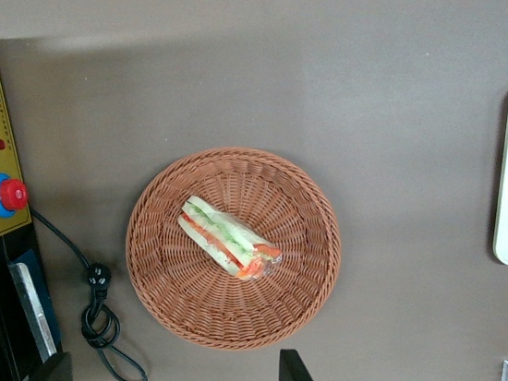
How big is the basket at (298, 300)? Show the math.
Physical size ≈ 29.2 cm
Opposite edges: (126, 249), (340, 249)
Size in pixels = 340 - 126 = 214 px
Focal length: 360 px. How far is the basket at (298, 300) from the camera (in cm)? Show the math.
Depth = focal length × physical size / size in pixels = 360 × 29.2 / 214 = 49.1 cm
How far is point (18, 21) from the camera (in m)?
0.479
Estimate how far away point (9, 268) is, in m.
0.446
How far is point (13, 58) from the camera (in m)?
0.489
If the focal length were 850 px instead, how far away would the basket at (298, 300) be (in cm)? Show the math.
Depth = focal length × physical size / size in pixels = 850 × 29.2 / 214 = 116.0 cm
